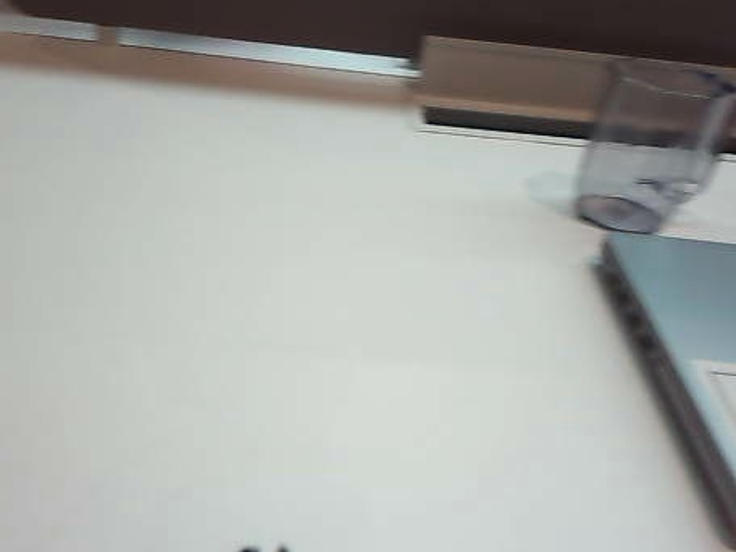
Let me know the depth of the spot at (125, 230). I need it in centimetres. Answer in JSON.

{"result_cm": 43.7}

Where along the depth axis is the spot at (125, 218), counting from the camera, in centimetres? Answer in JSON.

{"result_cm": 44.8}

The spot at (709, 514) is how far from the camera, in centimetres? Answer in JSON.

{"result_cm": 30.8}

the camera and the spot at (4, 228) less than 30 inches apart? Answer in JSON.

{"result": true}

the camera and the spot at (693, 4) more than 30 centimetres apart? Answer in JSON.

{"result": true}

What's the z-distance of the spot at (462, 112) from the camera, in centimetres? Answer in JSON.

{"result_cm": 69.7}

